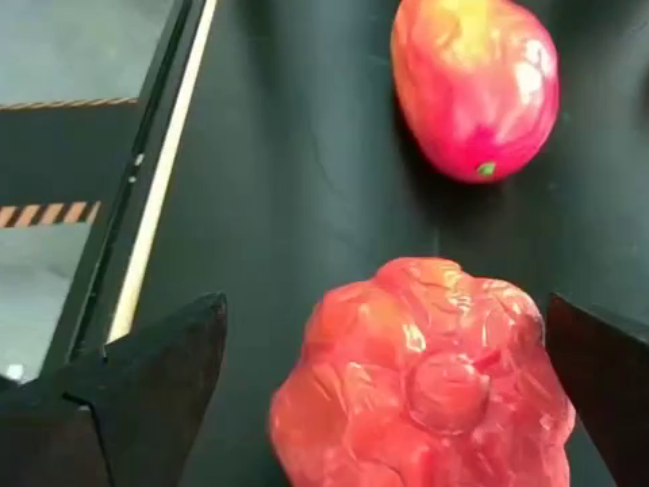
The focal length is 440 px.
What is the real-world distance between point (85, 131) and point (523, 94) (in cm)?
135.2

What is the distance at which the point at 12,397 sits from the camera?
0.209ft

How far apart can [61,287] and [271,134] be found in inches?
4.17

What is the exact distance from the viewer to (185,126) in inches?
8.32

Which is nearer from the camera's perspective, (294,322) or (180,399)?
(180,399)

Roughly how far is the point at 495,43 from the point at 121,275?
163 millimetres

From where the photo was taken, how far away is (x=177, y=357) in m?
0.084

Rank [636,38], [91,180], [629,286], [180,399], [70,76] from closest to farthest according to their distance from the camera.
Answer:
1. [180,399]
2. [629,286]
3. [636,38]
4. [91,180]
5. [70,76]

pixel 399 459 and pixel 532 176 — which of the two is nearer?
pixel 399 459

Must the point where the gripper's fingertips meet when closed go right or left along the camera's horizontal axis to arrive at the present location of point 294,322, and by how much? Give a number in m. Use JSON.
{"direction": "left", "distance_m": 0.028}

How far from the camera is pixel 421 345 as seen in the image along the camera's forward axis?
0.325ft

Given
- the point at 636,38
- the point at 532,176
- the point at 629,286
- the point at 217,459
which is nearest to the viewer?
the point at 217,459

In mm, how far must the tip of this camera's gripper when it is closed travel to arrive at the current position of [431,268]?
15

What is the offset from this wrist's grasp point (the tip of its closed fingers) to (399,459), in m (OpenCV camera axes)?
(-0.002, 0.027, -0.018)

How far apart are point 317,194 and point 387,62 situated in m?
0.097

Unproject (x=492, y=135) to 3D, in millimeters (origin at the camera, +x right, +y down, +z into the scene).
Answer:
(61, -39, 155)

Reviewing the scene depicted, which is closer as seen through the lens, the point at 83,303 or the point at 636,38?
the point at 83,303

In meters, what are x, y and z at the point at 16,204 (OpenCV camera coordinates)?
(-0.753, -0.095, 1.123)

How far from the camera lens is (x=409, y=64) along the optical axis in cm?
17.7

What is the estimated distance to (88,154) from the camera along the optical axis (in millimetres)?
1208

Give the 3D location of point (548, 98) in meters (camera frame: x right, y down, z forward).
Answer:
(0.085, -0.055, 0.161)

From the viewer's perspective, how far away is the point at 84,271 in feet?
0.564

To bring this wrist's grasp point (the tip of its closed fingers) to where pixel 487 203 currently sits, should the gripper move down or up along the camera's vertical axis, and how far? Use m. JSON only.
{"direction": "up", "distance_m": 0.035}

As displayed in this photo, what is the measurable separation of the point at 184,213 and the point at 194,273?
0.030 m

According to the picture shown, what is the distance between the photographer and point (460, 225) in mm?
176

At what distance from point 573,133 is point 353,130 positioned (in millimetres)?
105

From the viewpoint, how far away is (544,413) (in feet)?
0.306
